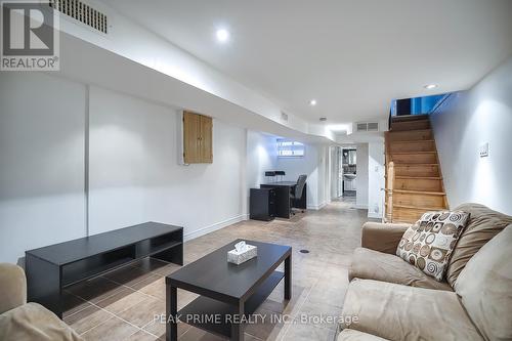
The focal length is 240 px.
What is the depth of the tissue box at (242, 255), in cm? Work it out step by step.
Edge pixels: (226, 260), (257, 250)
Actual size ≈ 26.6 cm
Apparent size = √((257 - 226)² + (260 - 250)²) = 33 px
Depth = focal length × actual size / apparent size = 240 × 26.6 / 33 = 193.5 cm
